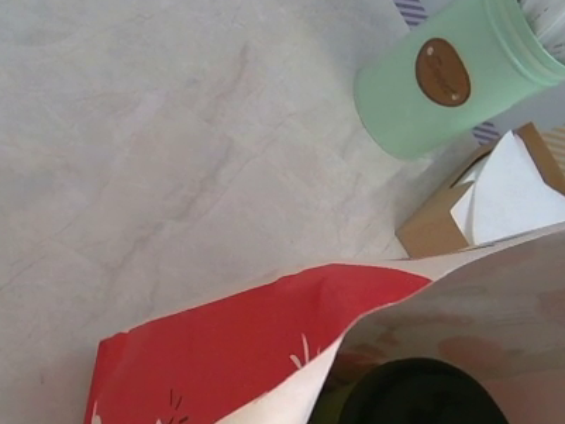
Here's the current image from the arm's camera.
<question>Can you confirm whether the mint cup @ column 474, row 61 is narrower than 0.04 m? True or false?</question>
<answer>False</answer>
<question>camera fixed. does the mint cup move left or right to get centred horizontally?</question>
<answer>Left</answer>
